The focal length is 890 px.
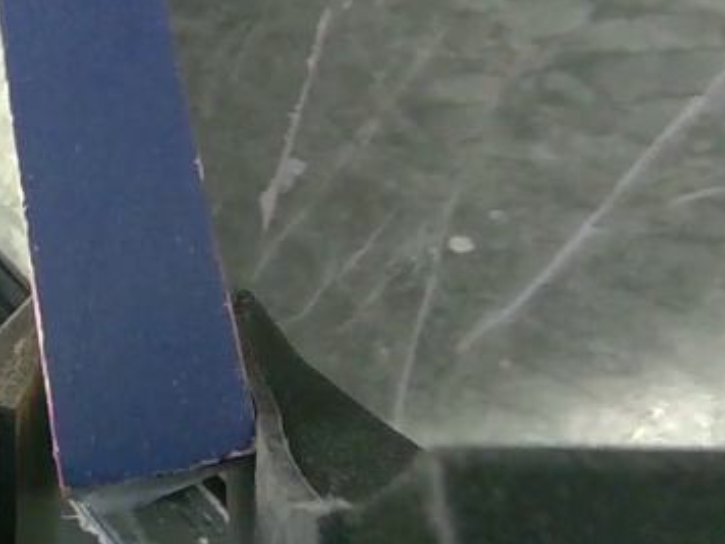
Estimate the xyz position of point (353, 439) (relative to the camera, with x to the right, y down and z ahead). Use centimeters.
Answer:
(-0.1, 1.5, 8.5)

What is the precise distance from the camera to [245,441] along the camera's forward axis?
0.091 meters

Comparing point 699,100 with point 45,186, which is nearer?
point 45,186

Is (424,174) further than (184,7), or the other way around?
(184,7)

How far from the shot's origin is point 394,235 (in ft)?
0.963

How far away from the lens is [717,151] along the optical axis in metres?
0.235

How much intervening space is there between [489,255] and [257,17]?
131 mm

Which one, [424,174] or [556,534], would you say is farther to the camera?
[424,174]

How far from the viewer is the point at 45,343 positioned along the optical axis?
89mm

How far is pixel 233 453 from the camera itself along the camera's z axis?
0.091 metres

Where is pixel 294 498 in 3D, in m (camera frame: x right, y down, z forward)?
(-0.005, 0.016, 0.063)

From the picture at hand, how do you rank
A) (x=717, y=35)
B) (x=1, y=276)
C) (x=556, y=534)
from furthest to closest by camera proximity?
(x=1, y=276)
(x=717, y=35)
(x=556, y=534)

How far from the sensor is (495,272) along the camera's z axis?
274 millimetres

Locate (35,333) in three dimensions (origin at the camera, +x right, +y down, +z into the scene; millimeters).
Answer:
(-42, 8, 110)

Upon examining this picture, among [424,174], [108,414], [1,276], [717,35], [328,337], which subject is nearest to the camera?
[108,414]

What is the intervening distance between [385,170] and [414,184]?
0.042ft

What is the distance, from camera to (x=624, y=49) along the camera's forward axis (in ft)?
0.795

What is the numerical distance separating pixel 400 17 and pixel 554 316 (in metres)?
0.104

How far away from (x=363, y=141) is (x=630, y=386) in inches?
4.33

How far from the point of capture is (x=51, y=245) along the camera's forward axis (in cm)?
9.0

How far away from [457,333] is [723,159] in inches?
3.57

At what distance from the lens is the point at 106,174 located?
0.092 meters

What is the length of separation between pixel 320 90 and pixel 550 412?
12.9 cm
